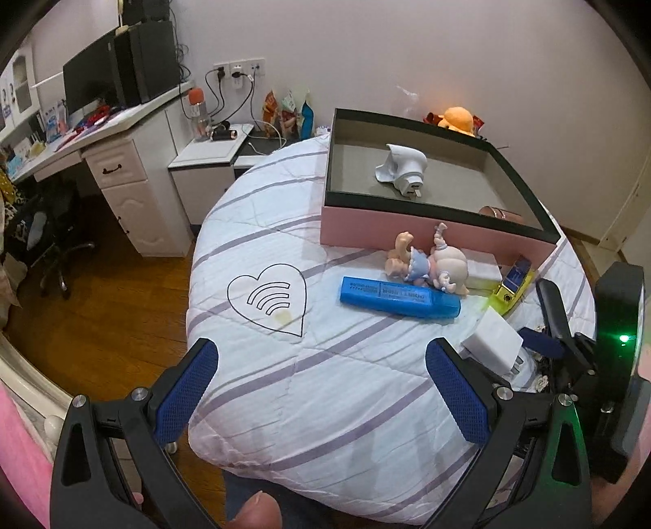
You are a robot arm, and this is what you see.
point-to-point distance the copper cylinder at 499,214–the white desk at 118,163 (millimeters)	1095
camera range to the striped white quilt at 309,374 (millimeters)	162
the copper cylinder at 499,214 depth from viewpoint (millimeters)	213
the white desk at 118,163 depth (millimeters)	653
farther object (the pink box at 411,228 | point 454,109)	point 454,109
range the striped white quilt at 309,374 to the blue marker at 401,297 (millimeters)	92
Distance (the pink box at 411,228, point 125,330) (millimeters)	1224
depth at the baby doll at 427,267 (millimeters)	202
